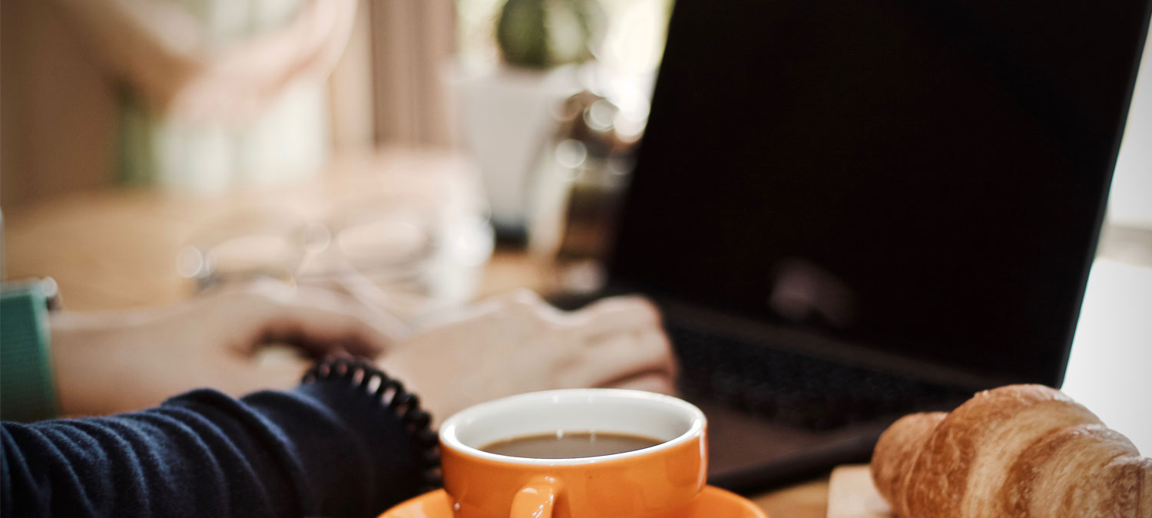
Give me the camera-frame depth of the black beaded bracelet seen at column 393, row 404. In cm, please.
40.6 centimeters
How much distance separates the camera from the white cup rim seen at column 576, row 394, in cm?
36.6 centimeters
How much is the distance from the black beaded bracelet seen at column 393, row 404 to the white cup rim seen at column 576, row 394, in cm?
8.4 centimeters
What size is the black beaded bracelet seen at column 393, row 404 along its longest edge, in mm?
65 millimeters
